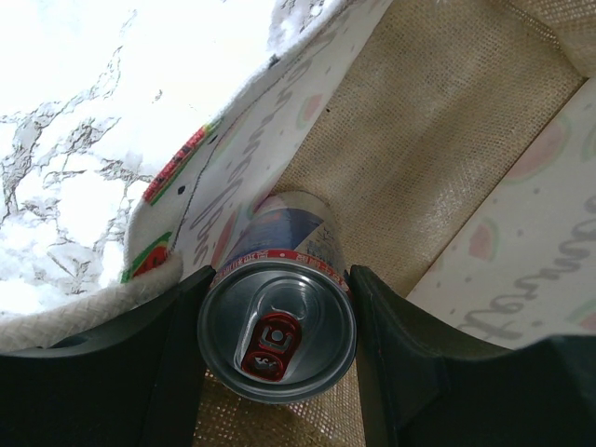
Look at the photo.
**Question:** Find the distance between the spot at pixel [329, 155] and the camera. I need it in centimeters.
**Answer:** 22.7 cm

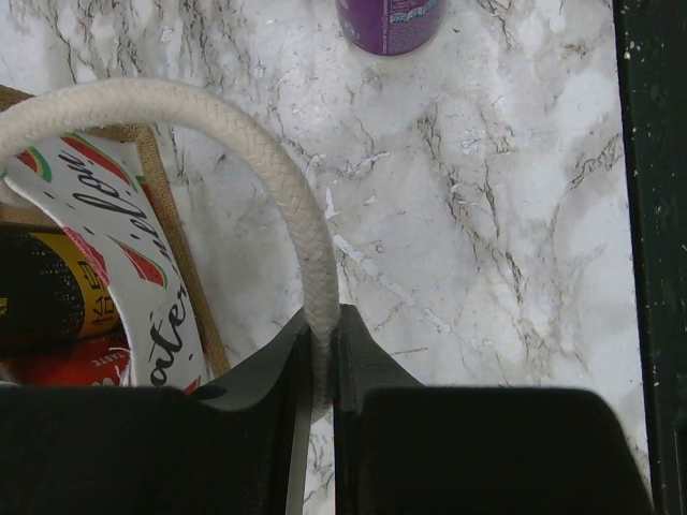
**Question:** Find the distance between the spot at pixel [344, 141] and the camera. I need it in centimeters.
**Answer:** 26.1 cm

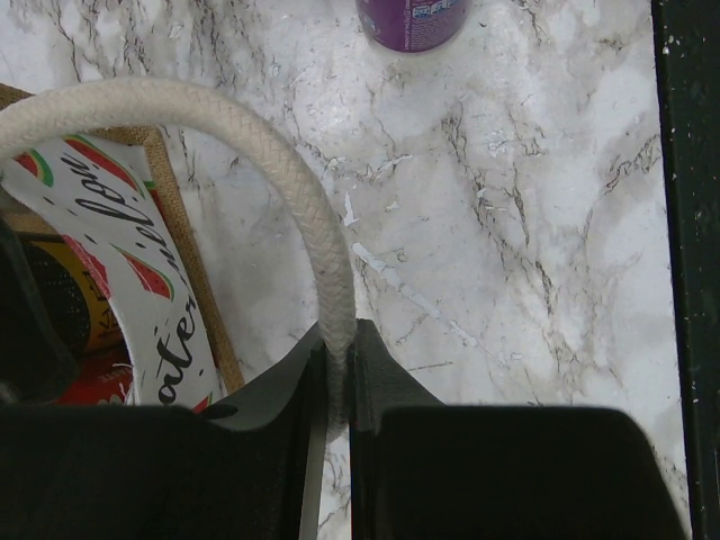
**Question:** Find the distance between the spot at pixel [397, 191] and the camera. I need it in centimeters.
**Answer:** 25.6 cm

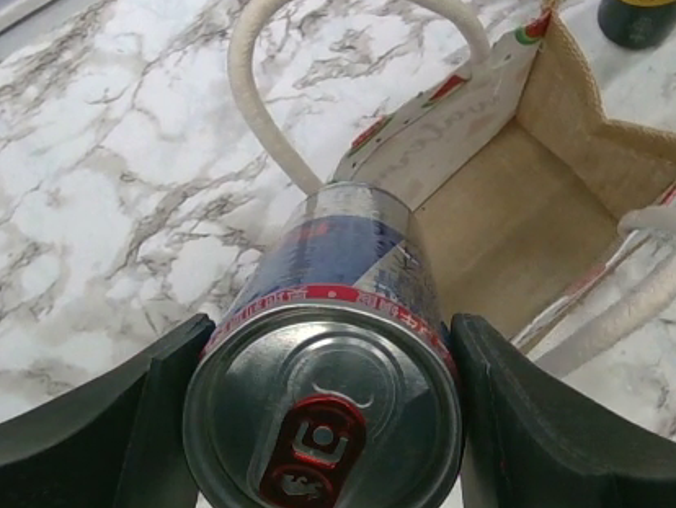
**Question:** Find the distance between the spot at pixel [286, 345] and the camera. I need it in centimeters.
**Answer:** 11.5 cm

